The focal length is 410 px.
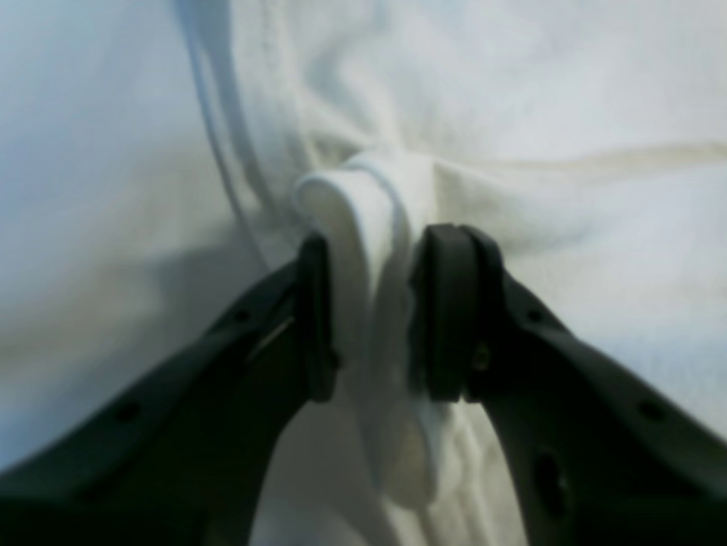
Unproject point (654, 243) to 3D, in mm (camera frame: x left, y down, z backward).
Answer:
(-110, -11, -147)

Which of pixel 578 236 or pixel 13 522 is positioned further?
pixel 578 236

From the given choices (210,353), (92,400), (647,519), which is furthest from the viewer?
(92,400)

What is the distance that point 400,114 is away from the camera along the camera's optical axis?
13.7 cm

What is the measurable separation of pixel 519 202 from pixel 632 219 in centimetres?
4.9

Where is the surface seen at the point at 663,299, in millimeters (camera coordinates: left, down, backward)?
(-112, 10, -145)

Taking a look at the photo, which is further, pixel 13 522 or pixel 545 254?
pixel 545 254

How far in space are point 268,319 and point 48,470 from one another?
0.04m

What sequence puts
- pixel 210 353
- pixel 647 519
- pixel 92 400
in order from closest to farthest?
pixel 647 519
pixel 210 353
pixel 92 400

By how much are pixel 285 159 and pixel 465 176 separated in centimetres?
5.8

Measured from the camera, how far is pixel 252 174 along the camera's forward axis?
0.414 feet

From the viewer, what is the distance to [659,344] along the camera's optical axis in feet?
0.47

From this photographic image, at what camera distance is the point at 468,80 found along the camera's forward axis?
145 mm

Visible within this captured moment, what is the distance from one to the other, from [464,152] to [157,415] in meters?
0.12

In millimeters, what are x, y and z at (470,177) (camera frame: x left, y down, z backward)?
(-36, -32, -135)

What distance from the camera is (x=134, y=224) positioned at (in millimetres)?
132

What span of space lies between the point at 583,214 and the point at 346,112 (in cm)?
9.0

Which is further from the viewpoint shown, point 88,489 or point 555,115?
point 555,115

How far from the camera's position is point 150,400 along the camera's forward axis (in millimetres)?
64

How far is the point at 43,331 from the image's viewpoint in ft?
0.41

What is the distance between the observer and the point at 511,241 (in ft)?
0.45

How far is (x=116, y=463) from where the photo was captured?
53mm

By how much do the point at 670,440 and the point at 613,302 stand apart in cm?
10.4
